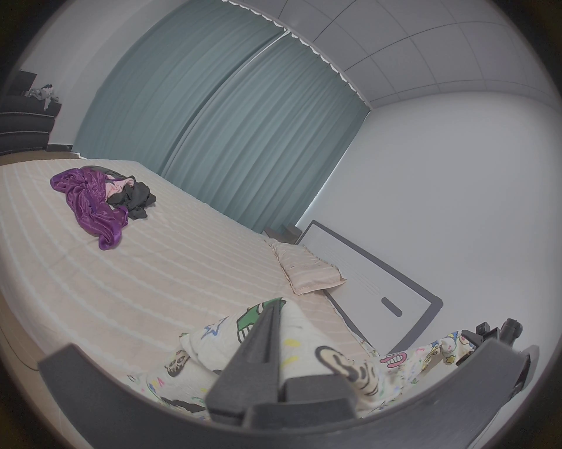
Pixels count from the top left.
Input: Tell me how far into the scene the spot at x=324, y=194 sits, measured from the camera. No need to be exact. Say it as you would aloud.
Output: six feet
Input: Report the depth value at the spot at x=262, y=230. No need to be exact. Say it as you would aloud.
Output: six feet
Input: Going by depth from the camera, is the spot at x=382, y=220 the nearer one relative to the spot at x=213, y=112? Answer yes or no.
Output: yes
